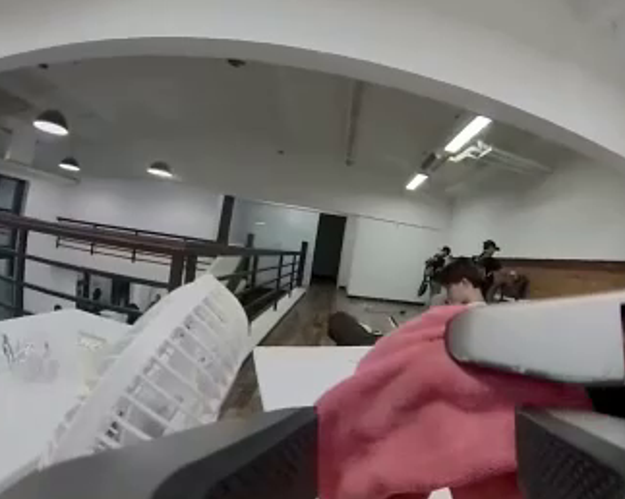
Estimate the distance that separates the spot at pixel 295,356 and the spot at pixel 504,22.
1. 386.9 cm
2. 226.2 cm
2. 226.2 cm
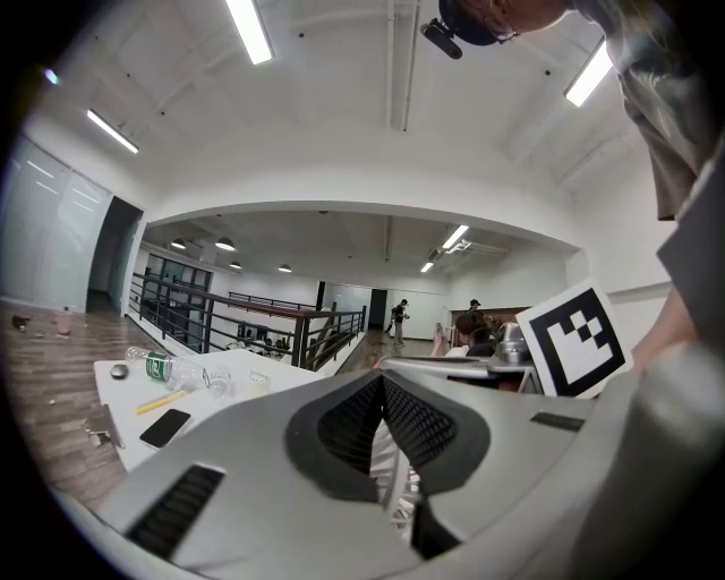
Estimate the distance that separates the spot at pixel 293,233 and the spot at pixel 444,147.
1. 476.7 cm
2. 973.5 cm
1. 476.7 cm
